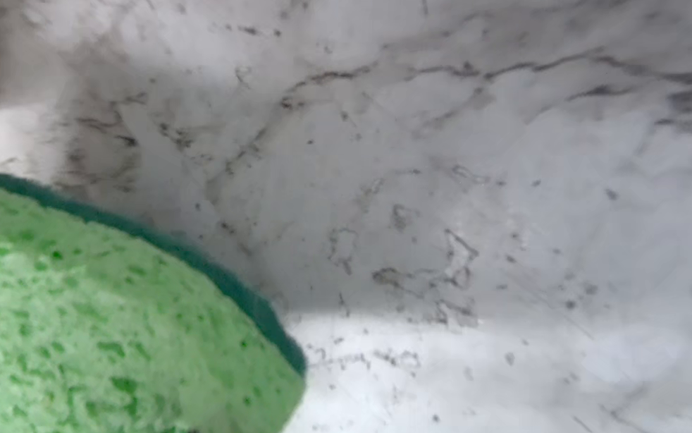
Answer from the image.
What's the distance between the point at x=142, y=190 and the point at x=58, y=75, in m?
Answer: Around 0.03 metres.
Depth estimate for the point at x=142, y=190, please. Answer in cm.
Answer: Around 11 centimetres.
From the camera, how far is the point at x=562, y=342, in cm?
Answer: Around 12 centimetres.
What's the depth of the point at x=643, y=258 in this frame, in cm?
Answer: Around 11 centimetres.
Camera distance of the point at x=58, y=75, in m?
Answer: Around 0.10 metres.
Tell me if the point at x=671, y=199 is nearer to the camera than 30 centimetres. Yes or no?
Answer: Yes.
